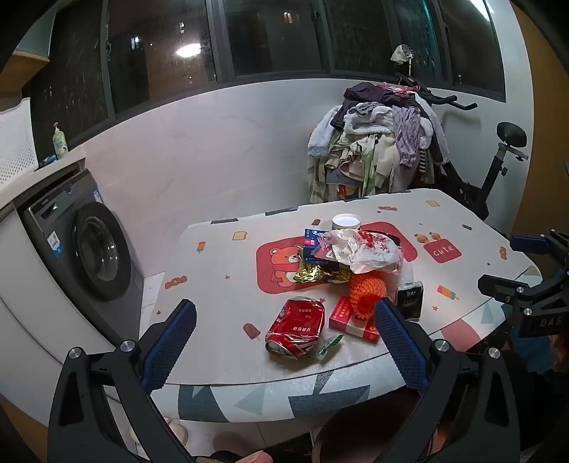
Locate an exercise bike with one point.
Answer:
(491,178)

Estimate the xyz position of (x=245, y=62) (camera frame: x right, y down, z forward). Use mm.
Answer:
(-236, -1103, 1046)

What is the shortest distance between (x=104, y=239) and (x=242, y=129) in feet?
3.232

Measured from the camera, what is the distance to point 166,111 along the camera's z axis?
0.901m

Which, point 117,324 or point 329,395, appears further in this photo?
point 117,324

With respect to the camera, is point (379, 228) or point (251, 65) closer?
point (379, 228)

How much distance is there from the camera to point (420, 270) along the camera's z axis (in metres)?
0.412

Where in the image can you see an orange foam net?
[365, 290]

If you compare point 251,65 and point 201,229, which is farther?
point 251,65

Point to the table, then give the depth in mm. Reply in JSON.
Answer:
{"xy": [221, 285], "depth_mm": 467}

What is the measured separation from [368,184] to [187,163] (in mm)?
955

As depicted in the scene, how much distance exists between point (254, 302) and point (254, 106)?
1092 millimetres

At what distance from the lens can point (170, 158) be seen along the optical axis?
3.412 feet

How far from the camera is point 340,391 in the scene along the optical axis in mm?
254

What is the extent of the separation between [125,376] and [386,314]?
11.1 cm

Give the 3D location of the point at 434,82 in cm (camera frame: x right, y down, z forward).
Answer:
(128.4, -130.2, 116.2)

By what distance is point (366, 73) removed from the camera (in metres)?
1.271

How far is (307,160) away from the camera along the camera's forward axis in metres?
1.358

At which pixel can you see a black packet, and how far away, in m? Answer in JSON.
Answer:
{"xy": [410, 300], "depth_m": 0.310}

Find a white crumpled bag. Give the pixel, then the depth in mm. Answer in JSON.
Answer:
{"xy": [365, 249], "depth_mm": 334}

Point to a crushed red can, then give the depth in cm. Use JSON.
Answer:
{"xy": [296, 327], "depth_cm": 32.7}

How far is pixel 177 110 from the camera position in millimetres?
924

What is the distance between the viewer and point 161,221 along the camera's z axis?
1.184m
